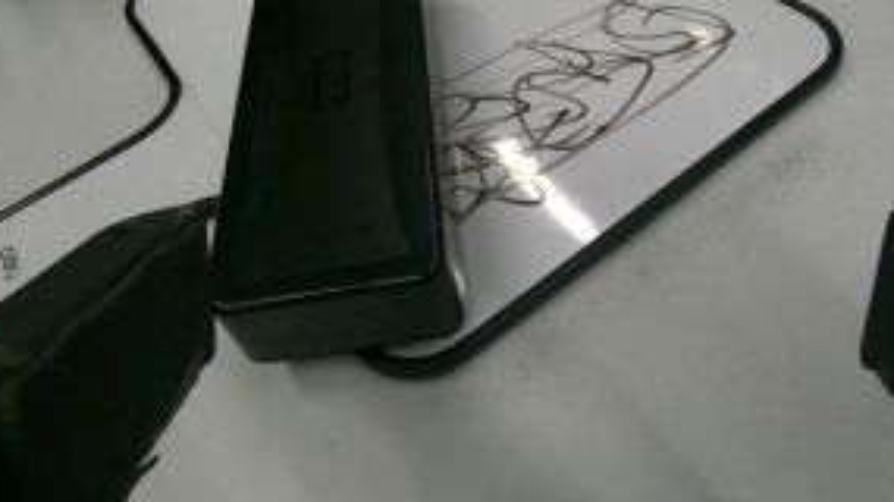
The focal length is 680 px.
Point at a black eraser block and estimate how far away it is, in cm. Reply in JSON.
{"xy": [334, 136], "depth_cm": 15.7}
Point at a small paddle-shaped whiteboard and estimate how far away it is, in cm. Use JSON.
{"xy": [679, 1], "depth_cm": 21.2}
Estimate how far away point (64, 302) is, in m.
0.065
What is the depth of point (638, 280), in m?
0.158
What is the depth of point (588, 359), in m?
0.148
